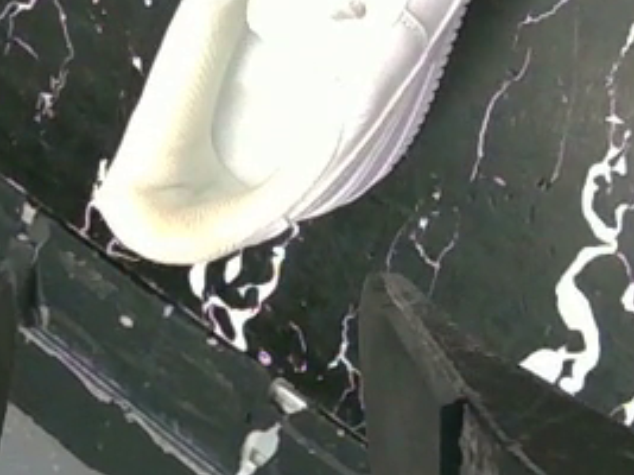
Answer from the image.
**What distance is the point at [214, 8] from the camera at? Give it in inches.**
Looks like 12.4 inches.

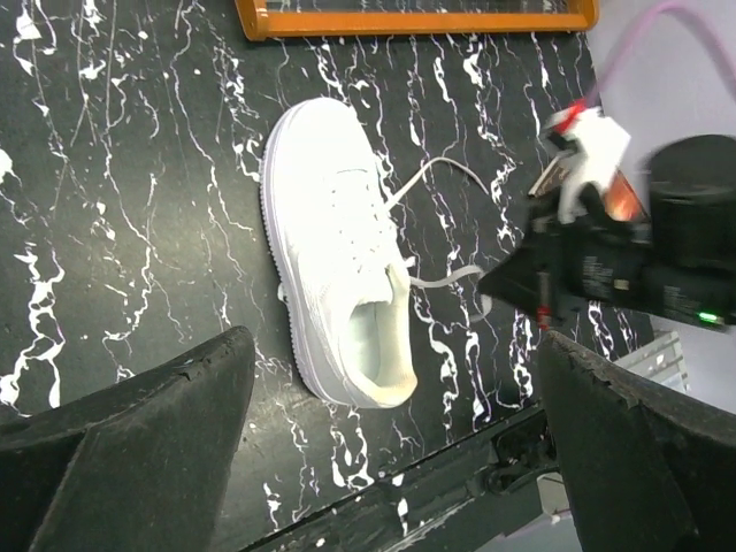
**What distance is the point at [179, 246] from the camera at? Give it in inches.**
Looks like 17.0 inches.

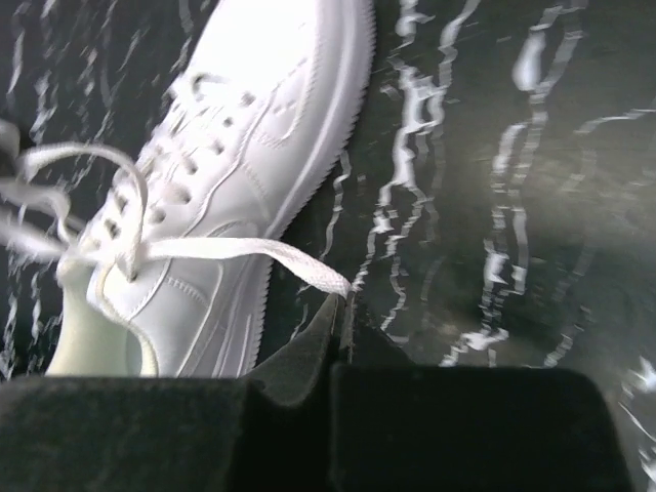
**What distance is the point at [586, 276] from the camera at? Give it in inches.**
Looks like 7.9 inches.

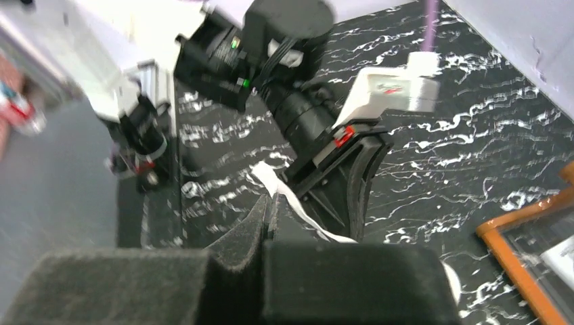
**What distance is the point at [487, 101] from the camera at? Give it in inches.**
Looks like 21.8 inches.

